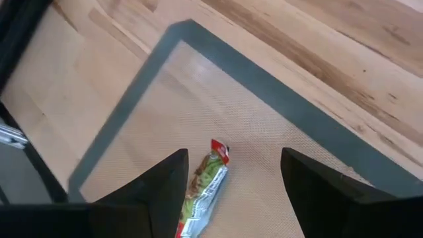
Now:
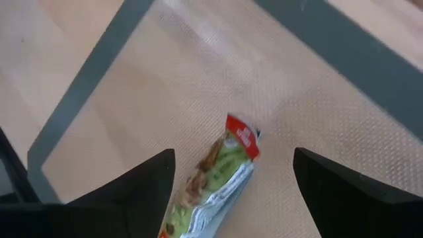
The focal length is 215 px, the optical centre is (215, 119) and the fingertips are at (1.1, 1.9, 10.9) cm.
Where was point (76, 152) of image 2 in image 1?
[108, 175]
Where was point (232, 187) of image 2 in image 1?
[217, 182]
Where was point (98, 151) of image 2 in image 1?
[125, 172]
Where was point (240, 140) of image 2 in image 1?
[219, 154]
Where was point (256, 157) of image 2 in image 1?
[227, 162]
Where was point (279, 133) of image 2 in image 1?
[241, 147]
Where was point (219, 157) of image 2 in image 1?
[207, 165]
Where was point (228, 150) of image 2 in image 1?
[212, 160]
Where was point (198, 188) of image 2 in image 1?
[196, 186]
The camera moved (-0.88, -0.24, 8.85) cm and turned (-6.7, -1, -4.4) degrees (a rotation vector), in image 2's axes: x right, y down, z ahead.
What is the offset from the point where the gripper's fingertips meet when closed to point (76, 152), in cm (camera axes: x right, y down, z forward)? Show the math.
In image 1: (108, 175)
Lens distortion: small
Corrected for the turn = (108, 175) rotated by (6.7, 1, 4.4) degrees = (112, 141)
Disparity in x = 112 − 76 = 36 px
Pixels from centre = 112 − 215 = -103 px
Depth = (focal length × move right − pixels from centre × move ahead) ÷ disparity = (215 × (-0.88) − (-103) × 8.85) ÷ 36 = (-189.2 − (-911.55)) ÷ 36 = 722.35 ÷ 36 = 20.1 cm
Right of the camera = (x − centre x) × depth ÷ focal length = (76 − 215) × 20.1 ÷ 215 = -13.0 cm
Down from the camera = (y − centre y) × depth ÷ focal length = (152 − 119) × 20.1 ÷ 215 = 3.1 cm
Offset = (right, down, depth) − fingertips = (-13.0, 3.1, 20.1) − (1.1, 1.9, 10.9) = (-14.1, 1.2, 9.2) cm
Between the fingers? no
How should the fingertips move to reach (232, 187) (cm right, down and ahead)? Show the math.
In image 1: (217, 182)
Lens distortion: small
Corrected for the turn = (217, 182) rotated by (6.7, 1, 4.4) degrees = (217, 156)
Disparity in y = 156 − 187 = -31 px
Pixels from centre = 156 − 119 = 37 px
Depth = (focal length × move down − pixels from centre × move ahead) ÷ disparity = (215 × (-0.24) − 37 × 8.85) ÷ (-31) = (-51.6 − 327.45) ÷ (-31) = -379.05 ÷ (-31) = 12.2 cm
Right of the camera = (x − centre x) × depth ÷ focal length = (232 − 215) × 12.2 ÷ 215 = 1.0 cm
Down from the camera = (y − centre y) × depth ÷ focal length = (187 − 119) × 12.2 ÷ 215 = 3.9 cm
Offset = (right, down, depth) − fingertips = (1.0, 3.9, 12.2) − (1.1, 1.9, 10.9) = (-0.1, 2.0, 1.3) cm
Between the fingers? no
